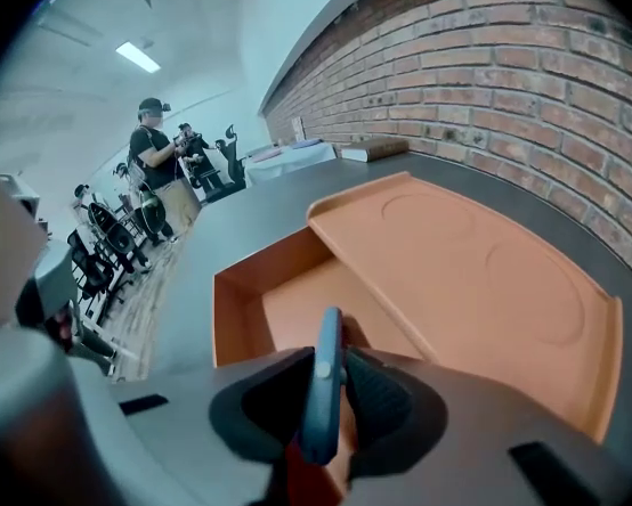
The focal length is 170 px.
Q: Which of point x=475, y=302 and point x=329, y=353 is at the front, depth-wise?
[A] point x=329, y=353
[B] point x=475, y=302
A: [B] point x=475, y=302
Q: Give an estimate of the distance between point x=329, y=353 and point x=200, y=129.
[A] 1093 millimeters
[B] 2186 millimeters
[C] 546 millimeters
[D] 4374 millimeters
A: [D] 4374 millimeters
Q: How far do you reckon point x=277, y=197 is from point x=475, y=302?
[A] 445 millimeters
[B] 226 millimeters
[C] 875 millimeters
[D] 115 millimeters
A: [A] 445 millimeters
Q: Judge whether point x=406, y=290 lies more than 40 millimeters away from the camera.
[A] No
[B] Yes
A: [B] Yes
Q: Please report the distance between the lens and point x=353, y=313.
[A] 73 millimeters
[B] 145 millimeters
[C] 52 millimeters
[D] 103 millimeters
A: [B] 145 millimeters
